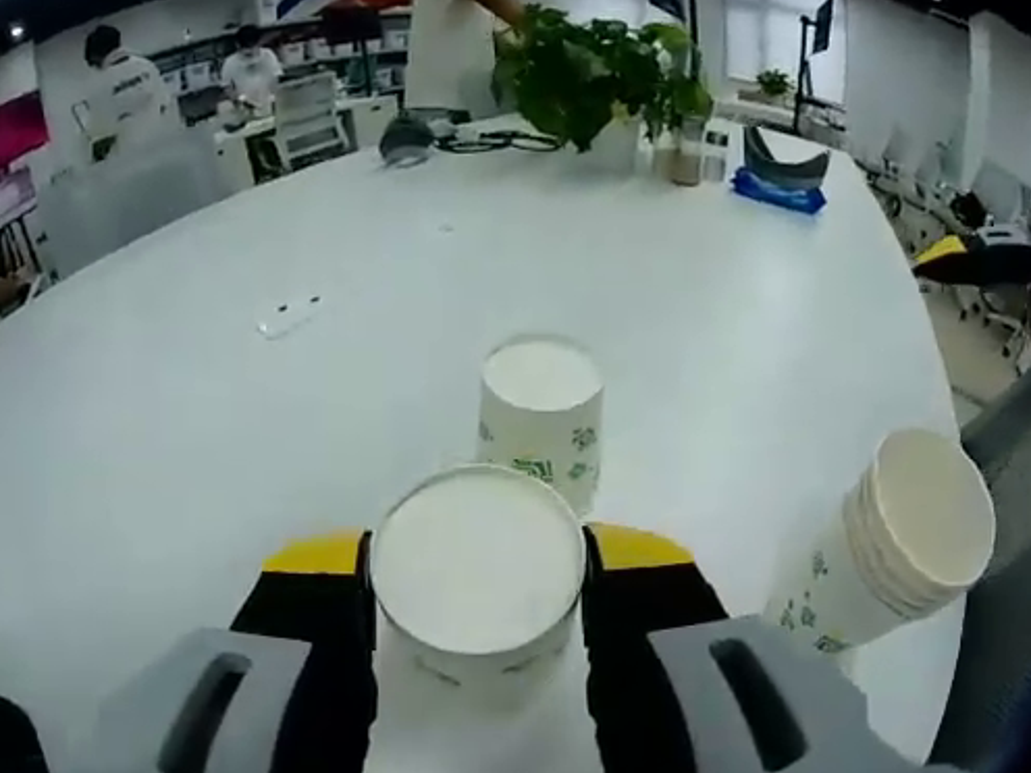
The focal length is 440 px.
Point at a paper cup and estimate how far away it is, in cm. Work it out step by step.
Position in the image: (541, 393)
Edges: (481, 418), (599, 427)
Size in pixels = √((599 − 481)² + (427 − 418)²) = 118 px
Physical size ≈ 5.1 cm
Distance from the camera = focal length × physical size / size in pixels = 440 × 5.1 / 118 = 19.0 cm
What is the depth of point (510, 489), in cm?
10.7
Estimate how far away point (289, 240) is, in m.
0.568
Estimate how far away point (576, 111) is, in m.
0.638
